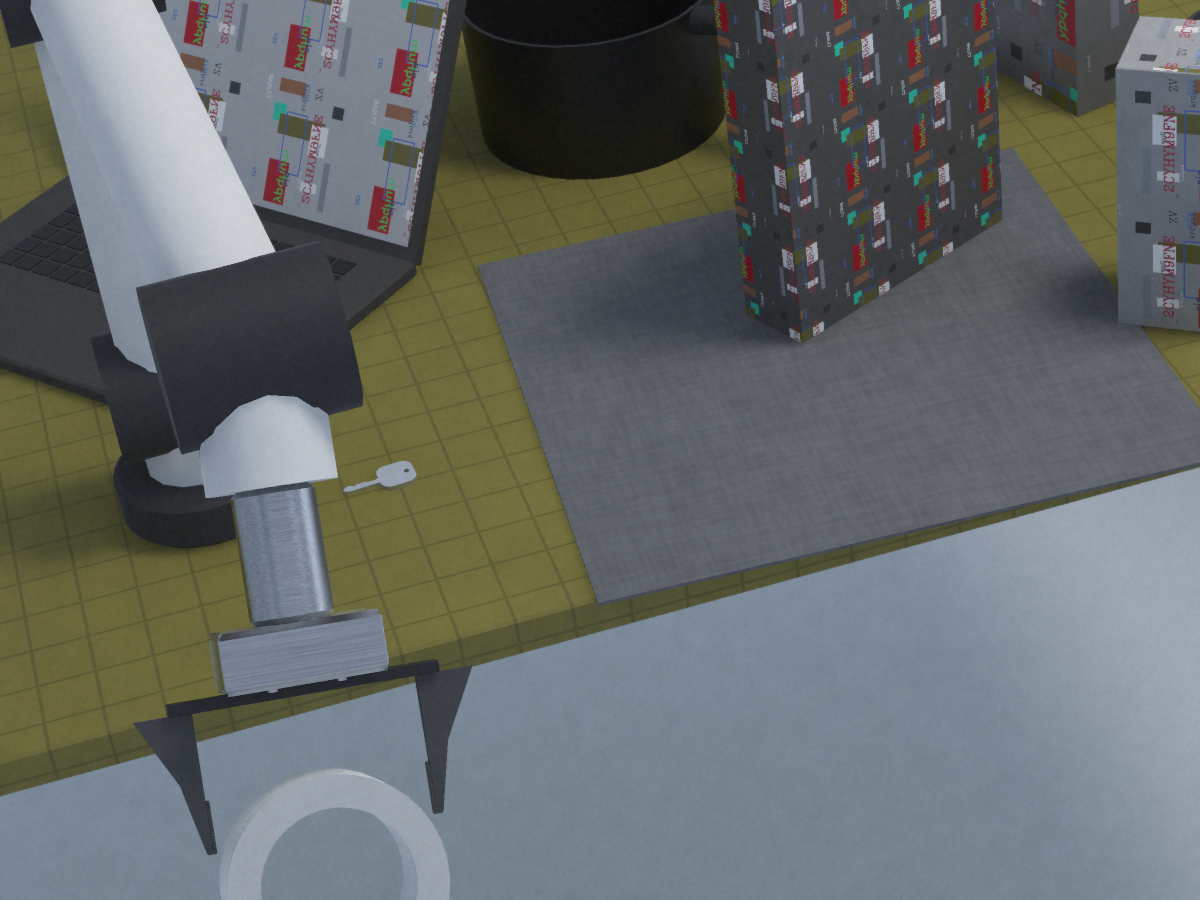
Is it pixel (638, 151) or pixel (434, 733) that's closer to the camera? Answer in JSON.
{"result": "pixel (434, 733)"}
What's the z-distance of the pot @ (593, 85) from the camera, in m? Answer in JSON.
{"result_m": 2.06}
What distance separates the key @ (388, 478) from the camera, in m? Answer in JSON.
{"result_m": 1.82}
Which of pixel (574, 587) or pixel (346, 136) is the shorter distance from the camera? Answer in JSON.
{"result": "pixel (574, 587)"}
